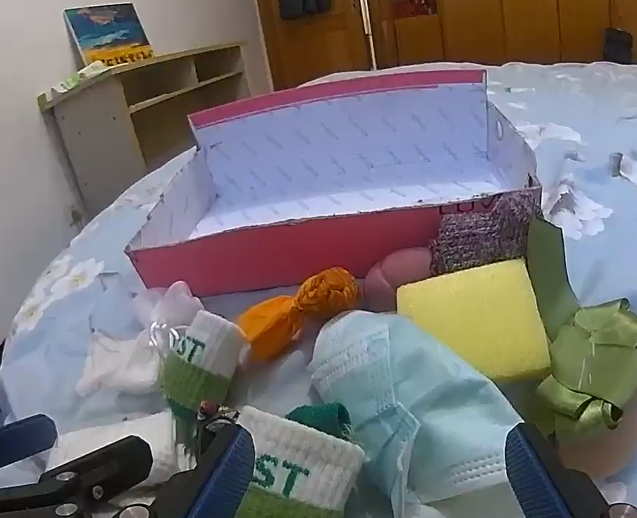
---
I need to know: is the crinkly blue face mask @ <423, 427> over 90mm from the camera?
Yes.
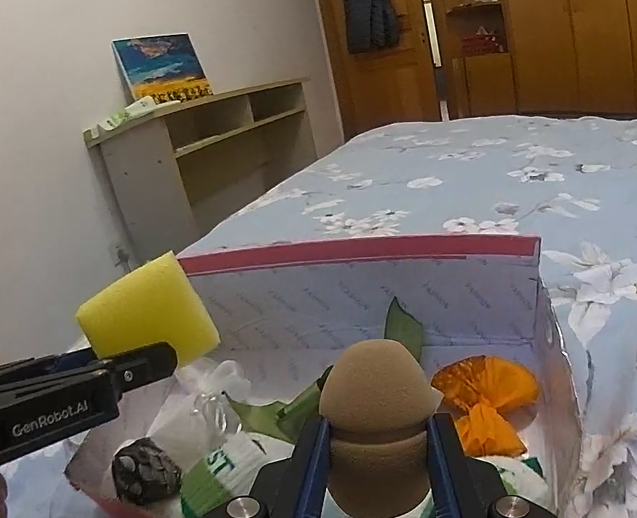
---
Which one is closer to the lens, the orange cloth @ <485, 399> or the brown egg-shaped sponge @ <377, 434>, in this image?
The brown egg-shaped sponge.
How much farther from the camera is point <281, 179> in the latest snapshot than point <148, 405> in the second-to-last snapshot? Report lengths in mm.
2208mm.
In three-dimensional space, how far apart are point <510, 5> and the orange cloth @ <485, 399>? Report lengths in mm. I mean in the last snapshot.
2852mm.
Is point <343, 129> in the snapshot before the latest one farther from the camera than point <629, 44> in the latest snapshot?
No.
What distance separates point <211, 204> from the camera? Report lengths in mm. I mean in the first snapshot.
421mm.
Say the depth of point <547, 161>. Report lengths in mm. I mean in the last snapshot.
679mm.
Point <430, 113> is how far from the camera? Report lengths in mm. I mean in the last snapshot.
3140mm.
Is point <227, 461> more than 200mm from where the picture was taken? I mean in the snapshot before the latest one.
No.
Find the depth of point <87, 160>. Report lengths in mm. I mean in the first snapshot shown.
1463mm.
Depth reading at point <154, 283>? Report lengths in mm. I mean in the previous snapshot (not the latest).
297mm.
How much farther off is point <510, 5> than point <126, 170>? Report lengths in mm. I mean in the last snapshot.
741mm.
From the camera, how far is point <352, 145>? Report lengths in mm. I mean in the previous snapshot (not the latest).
390mm.
